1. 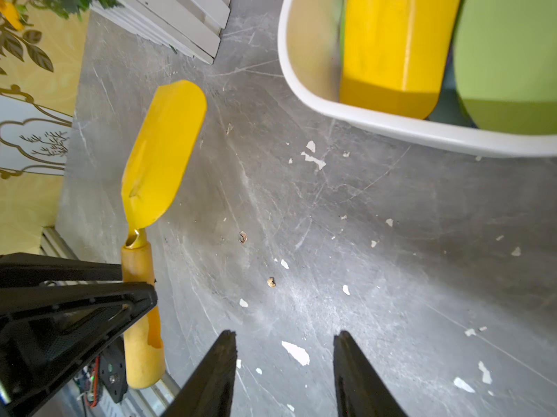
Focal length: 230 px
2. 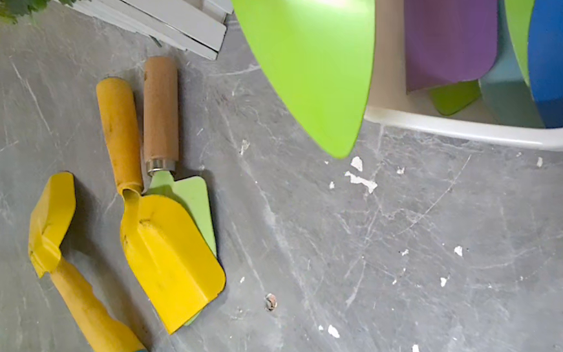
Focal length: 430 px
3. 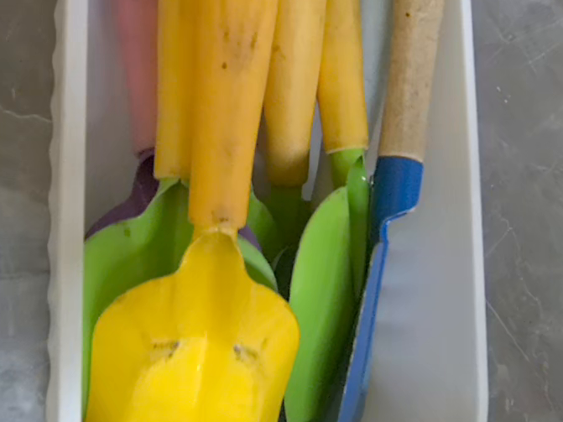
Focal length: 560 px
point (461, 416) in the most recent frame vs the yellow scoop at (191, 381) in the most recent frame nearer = The yellow scoop at (191, 381) in the most recent frame.
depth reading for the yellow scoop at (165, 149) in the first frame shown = 5.6in.
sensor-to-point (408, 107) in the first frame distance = 5.1in.
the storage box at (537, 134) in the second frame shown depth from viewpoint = 5.6in.
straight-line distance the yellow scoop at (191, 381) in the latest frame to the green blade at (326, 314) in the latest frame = 2.4in.
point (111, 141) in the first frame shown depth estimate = 14.8in.
